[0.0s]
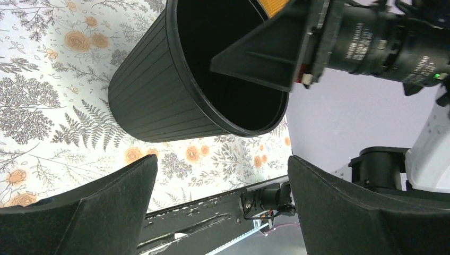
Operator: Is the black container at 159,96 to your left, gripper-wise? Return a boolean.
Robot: True
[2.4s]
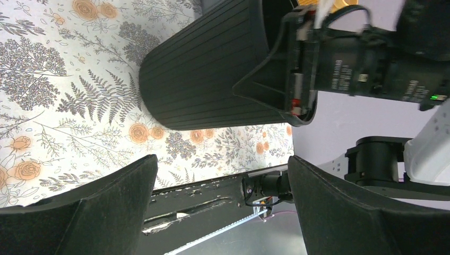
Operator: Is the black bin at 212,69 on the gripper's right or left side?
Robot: Left
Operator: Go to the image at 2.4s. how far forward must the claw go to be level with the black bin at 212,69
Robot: 17.9 cm
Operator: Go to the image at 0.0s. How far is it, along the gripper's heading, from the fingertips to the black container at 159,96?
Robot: 14.7 cm
